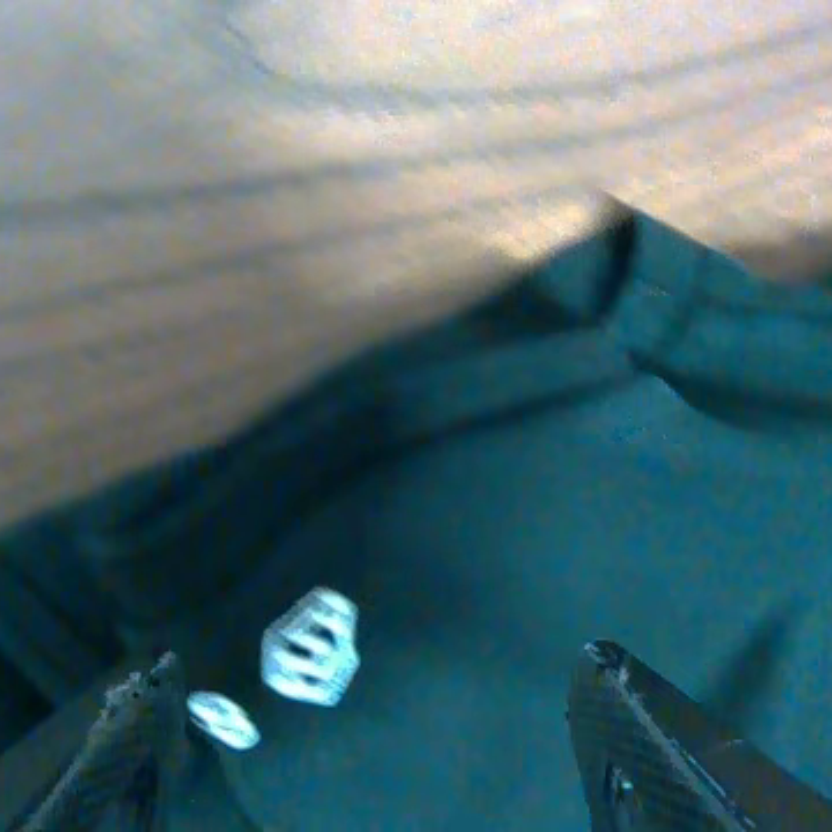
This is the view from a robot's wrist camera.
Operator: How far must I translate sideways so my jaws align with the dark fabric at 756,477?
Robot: right: 3.0 in
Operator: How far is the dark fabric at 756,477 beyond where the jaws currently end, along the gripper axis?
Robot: around 2.3 in
